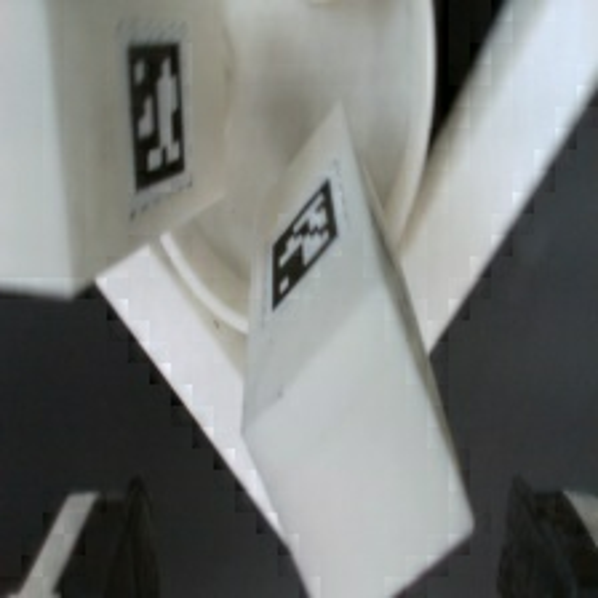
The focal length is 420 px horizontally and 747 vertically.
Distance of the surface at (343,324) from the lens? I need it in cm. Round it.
It's 8 centimetres away.
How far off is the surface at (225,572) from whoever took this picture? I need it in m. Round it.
That's 0.21 metres.
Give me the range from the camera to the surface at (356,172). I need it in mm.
About 106 millimetres.
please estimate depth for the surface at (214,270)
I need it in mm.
Depth: 162 millimetres.
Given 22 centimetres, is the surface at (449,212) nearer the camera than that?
Yes.
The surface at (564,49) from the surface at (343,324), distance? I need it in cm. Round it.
Around 9 centimetres, point to point.
